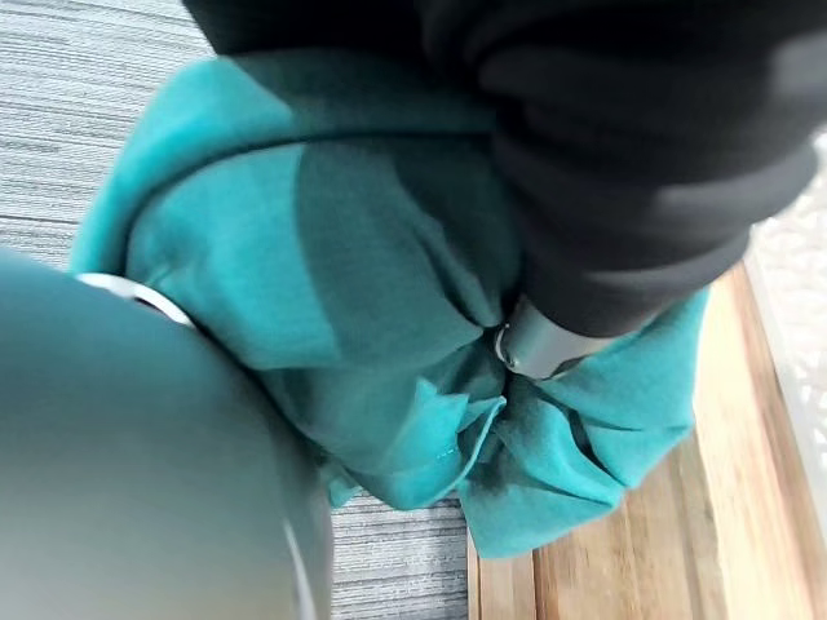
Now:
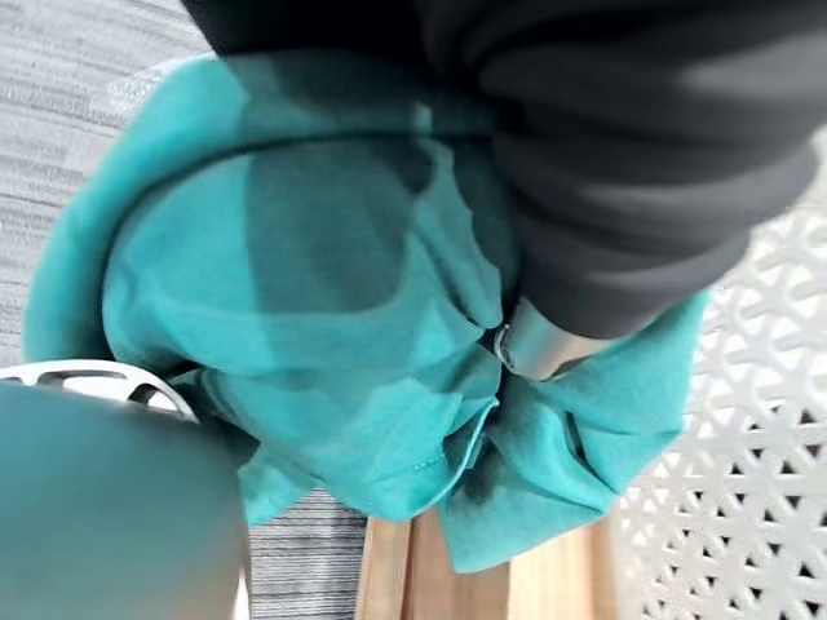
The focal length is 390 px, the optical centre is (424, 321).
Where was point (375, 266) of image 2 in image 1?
moved
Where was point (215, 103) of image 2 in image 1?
moved
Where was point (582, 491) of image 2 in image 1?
moved
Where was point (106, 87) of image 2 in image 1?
hidden
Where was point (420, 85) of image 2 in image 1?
on the gripper
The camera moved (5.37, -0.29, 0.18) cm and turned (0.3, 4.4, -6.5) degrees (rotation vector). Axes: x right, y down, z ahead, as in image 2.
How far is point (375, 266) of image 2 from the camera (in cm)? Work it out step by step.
Same point in image 1: it moved, so can't triangulate
Depth by eye ~ 7.3 cm
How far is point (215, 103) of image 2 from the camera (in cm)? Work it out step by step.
Same point in image 1: it moved, so can't triangulate
Depth by eye ~ 6.7 cm
